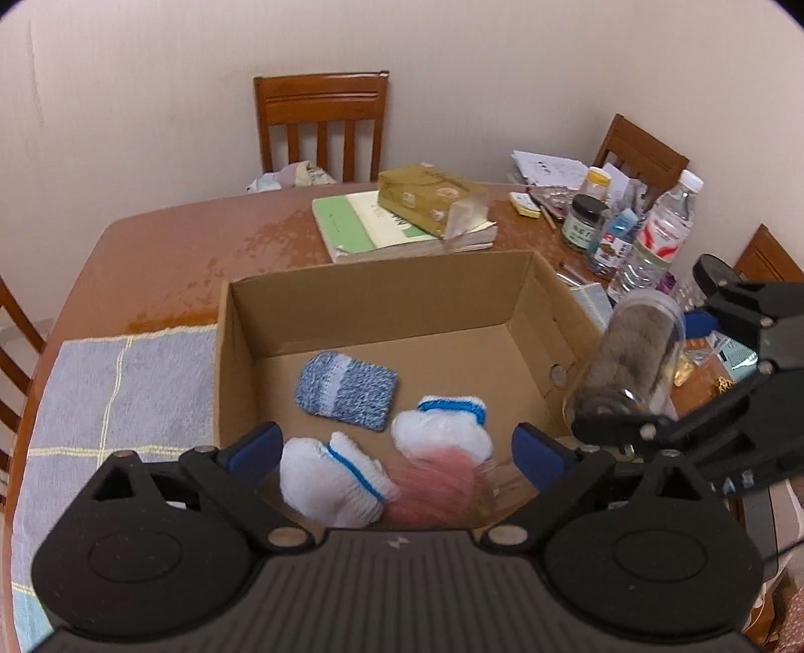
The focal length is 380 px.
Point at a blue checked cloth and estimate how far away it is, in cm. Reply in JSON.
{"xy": [339, 386], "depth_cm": 30.0}
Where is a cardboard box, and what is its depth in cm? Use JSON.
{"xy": [484, 325], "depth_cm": 40.8}
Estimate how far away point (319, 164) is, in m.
1.033
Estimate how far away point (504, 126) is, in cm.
111.3
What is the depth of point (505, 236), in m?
0.553
